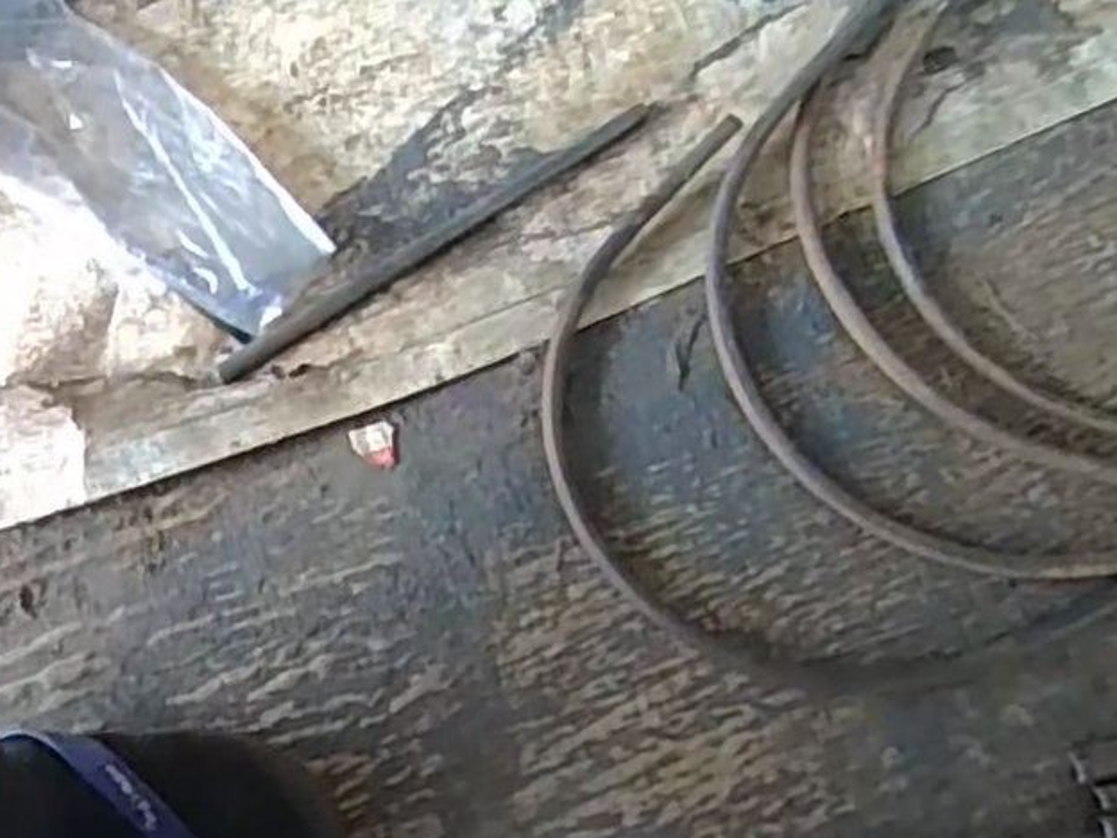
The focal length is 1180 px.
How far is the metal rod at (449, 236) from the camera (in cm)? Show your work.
Endpoints: (216, 375), (651, 105)
Physical size ≈ 29.7 cm
Apparent size = √((651 - 216)² + (375 - 105)²) = 512 px
Depth = focal length × physical size / apparent size = 1180 × 29.7 / 512 = 68.4 cm
